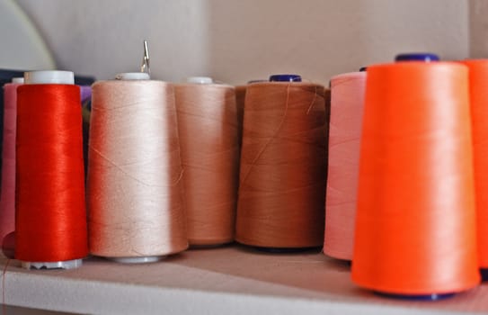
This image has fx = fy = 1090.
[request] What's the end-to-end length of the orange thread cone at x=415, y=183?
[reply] 4.3 in
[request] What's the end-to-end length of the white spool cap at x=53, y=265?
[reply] 1.3 in
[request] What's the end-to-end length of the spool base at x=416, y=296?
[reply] 1.5 in
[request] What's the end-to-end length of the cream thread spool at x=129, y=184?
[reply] 4.2 in
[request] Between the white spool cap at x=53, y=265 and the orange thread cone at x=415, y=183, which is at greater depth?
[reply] the white spool cap
